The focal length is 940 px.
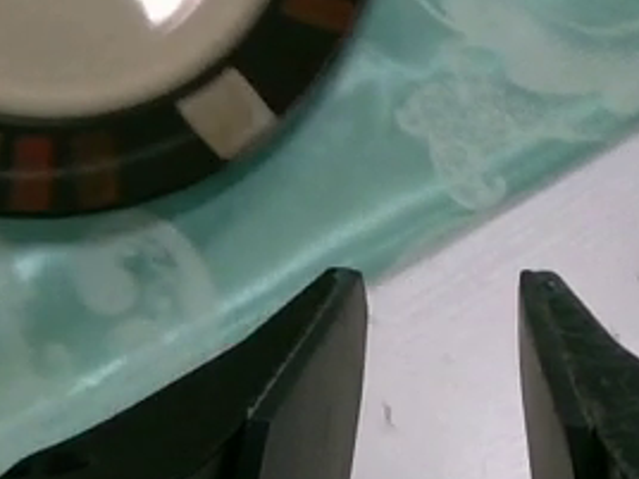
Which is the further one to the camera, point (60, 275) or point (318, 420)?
point (60, 275)

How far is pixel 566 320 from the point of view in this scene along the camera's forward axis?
0.114m

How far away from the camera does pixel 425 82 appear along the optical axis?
13.09 inches

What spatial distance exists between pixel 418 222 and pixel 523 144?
49 millimetres

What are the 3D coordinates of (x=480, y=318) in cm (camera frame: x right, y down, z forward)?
(5.9, 2.9, 33.9)

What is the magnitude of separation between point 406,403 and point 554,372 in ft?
0.794

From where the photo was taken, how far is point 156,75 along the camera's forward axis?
31.8cm

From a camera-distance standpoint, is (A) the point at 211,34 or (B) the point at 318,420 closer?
(B) the point at 318,420

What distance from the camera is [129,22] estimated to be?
1.047ft

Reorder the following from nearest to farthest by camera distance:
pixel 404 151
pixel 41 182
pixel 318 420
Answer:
pixel 318 420, pixel 41 182, pixel 404 151

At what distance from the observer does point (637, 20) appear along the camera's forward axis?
33.7cm

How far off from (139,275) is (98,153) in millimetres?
43

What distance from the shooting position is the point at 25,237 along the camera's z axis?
0.324 m

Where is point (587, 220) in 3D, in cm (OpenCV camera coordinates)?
(10.1, -0.7, 34.2)

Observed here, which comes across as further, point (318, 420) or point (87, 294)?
point (87, 294)

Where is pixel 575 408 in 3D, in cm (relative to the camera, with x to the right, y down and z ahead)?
(2.4, 1.6, 8.7)

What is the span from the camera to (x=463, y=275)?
33.8 cm

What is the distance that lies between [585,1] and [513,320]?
12.3 centimetres

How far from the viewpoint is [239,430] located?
87 mm

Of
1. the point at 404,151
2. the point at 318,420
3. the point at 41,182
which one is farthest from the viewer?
the point at 404,151

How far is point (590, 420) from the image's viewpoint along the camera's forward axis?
83 mm

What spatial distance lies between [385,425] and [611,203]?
0.117 m
